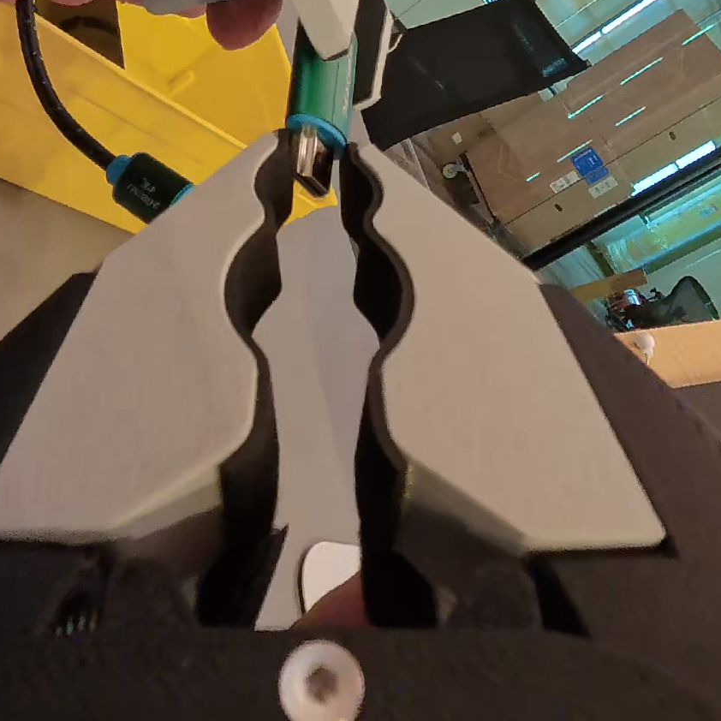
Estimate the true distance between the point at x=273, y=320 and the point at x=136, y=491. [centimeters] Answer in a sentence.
They're about 43.5 centimetres apart.

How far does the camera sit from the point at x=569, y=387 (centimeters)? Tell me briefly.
Roughly 8.3 centimetres from the viewpoint.

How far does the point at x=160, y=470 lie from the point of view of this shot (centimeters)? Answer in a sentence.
The depth is 7.2 centimetres.

